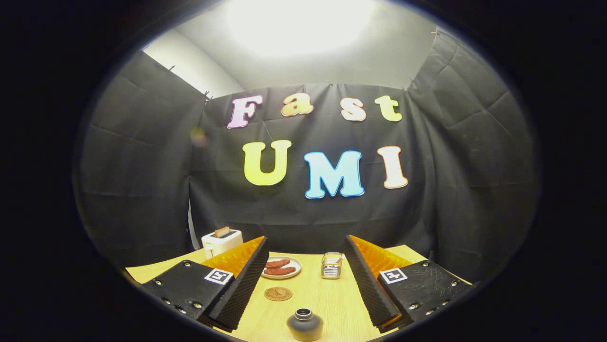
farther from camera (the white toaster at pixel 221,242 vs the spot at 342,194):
spot at 342,194
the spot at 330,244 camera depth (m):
0.779
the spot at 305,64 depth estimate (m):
1.865
